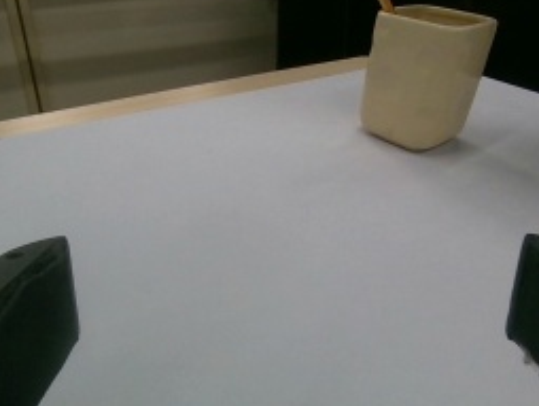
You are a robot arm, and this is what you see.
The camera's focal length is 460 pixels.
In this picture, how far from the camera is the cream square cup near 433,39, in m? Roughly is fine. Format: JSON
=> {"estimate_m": 0.37}
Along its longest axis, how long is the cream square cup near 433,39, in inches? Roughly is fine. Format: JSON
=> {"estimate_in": 5}
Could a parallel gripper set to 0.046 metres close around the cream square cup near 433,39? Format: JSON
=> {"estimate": false}
